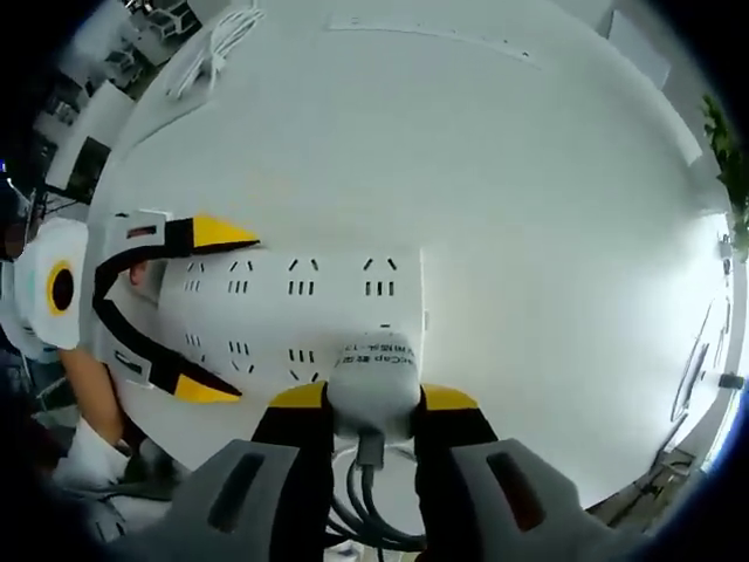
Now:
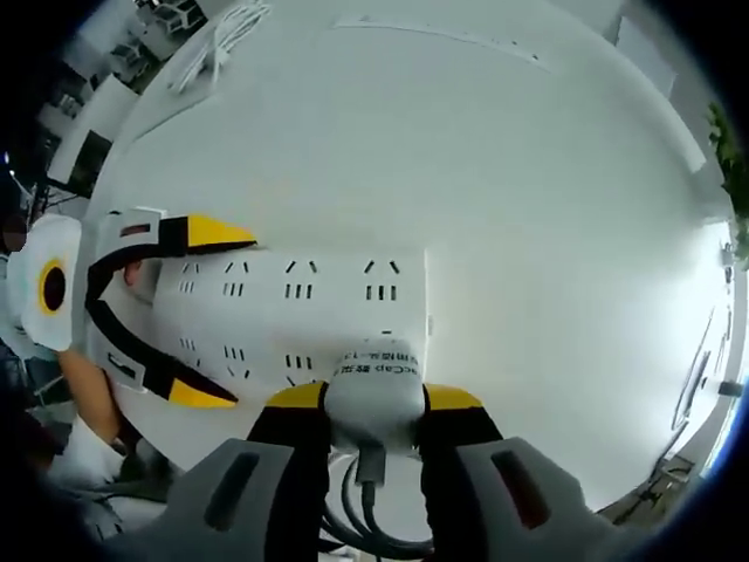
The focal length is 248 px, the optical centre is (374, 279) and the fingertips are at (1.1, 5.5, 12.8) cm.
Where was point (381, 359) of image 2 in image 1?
[380, 350]
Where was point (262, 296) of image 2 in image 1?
[266, 293]
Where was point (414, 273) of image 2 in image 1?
[411, 270]
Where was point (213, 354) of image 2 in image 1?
[218, 349]
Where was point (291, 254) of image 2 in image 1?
[294, 253]
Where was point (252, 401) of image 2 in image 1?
[255, 394]
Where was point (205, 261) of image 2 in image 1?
[209, 261]
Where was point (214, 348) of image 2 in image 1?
[219, 343]
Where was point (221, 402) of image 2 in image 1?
[225, 396]
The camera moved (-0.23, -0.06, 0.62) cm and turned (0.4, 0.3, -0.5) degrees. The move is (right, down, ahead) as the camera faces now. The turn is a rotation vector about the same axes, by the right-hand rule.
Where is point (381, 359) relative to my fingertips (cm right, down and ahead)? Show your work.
Same point in image 1: (380, 350)
Lens distortion: small
Without the rotation = (380, 350) rotated by (-0.4, -0.3, 0.5) degrees = (378, 352)
Shift in y = 352 - 359 = -7 px, too small to triangulate
Depth ~ 10.6 cm
Right of the camera ~ 0.3 cm
Down from the camera ~ 3.6 cm
From the fingertips = (right, down, depth) - fingertips = (0.3, 3.6, 10.6) - (1.1, 5.5, 12.8) = (-0.8, -1.9, -2.2) cm
Would the fingertips close on that exact spot? no
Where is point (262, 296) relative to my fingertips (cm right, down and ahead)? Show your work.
Same point in image 1: (266, 293)
Lens distortion: small
Without the rotation = (266, 293) rotated by (-0.4, -0.3, 0.5) degrees = (264, 294)
Shift in x = 264 - 262 = 2 px, too small to triangulate
Depth ~ 13.4 cm
Right of the camera ~ -6.5 cm
Down from the camera ~ 1.0 cm
From the fingertips = (right, down, depth) - fingertips = (-6.5, 1.0, 13.4) - (1.1, 5.5, 12.8) = (-7.6, -4.5, 0.6) cm
Would the fingertips close on that exact spot? no
